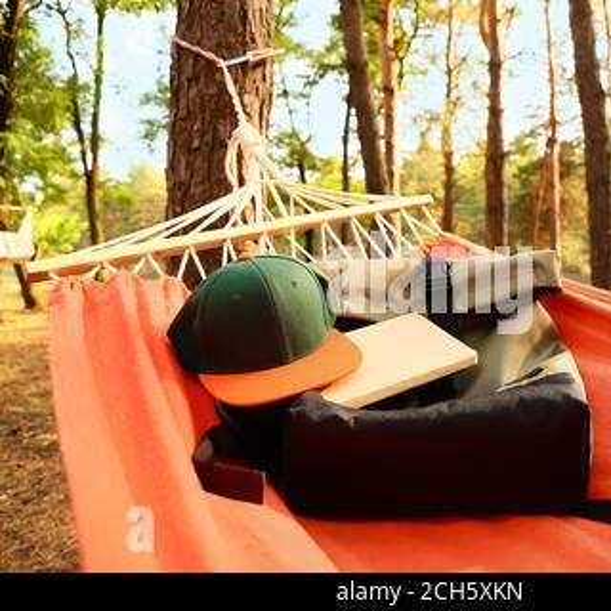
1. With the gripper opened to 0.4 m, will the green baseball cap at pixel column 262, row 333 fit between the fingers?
Yes
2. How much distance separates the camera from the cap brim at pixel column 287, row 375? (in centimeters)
95.4 cm
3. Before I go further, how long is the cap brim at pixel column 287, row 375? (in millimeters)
164 mm
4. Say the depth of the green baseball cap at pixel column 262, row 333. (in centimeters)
97.4 cm
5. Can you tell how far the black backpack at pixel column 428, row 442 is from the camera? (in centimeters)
86.6 cm
